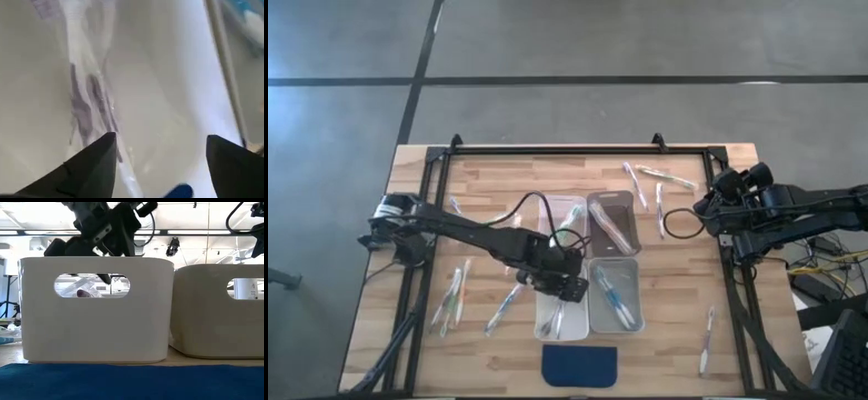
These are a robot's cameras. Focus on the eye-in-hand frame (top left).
Input: What lateral offset do the fingertips have to make up to be aligned with the wrapped toothbrush @ <93, 91>? No need to be exact. Don't use digits.
Output: left four centimetres
Input: In gripper-forward terms, how far away is the wrapped toothbrush @ <93, 91> from the tips? No need to be exact. Don't use digits.
Output: eight centimetres
